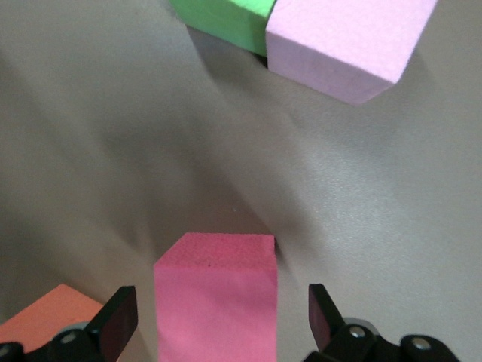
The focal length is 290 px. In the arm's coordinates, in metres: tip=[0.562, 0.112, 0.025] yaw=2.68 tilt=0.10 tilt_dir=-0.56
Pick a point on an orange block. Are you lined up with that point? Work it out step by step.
Orange block: at (64, 307)
Spot straight below the gripper: (223, 288)
Offset right in the image ≈ -0.110 m
Offset up in the image ≈ -0.024 m
Image right, in the arm's axes = (cos(yaw), sin(yaw)) = (cos(2.68), sin(2.68)) = (-0.895, 0.445)
Image up, in the arm's axes = (-sin(yaw), cos(yaw)) = (-0.445, -0.895)
Move = offset right * image right + offset up * image up = -0.110 * (-0.895, 0.445) + (-0.024) * (-0.445, -0.895) = (0.109, -0.027) m
New position = tip + move = (0.562, 0.112) + (0.109, -0.027) = (0.671, 0.085) m
Distance to move = sqrt(0.109^2 + (-0.027)^2) = 0.112 m
Lined up (within 0.02 m)? 0.112 >= 0.02, so no
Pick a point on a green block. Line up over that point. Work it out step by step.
Green block: at (238, 22)
Spot straight below the gripper: (223, 288)
Offset right in the image ≈ 0.010 m
Offset up in the image ≈ 0.141 m
Image right, in the arm's axes = (cos(yaw), sin(yaw)) = (cos(2.68), sin(2.68)) = (-0.895, 0.445)
Image up, in the arm's axes = (-sin(yaw), cos(yaw)) = (-0.445, -0.895)
Move = offset right * image right + offset up * image up = 0.010 * (-0.895, 0.445) + 0.141 * (-0.445, -0.895) = (-0.072, -0.122) m
New position = tip + move = (0.562, 0.112) + (-0.072, -0.122) = (0.490, -0.010) m
Distance to move = sqrt((-0.072)^2 + (-0.122)^2) = 0.142 m
Lined up before moving (within 0.02 m)? 0.142 >= 0.02, so no
